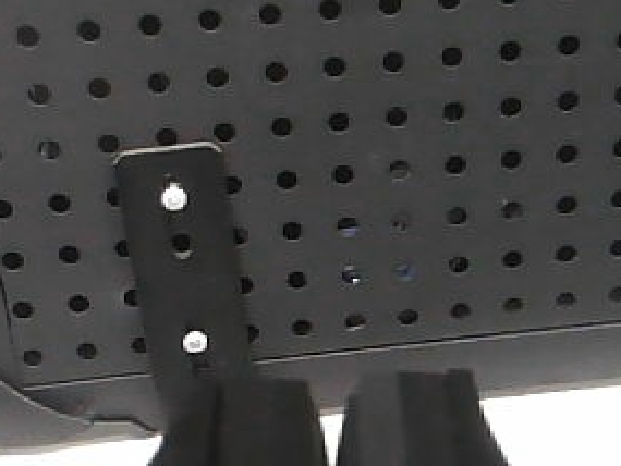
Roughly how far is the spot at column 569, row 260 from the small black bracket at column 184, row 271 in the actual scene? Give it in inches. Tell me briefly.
Roughly 4.4 inches.

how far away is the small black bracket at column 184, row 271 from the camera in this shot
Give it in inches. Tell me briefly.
It's 12.2 inches away.

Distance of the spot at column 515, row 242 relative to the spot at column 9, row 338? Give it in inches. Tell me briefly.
Approximately 5.9 inches.

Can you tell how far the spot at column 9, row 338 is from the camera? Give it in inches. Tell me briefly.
About 12.5 inches from the camera.

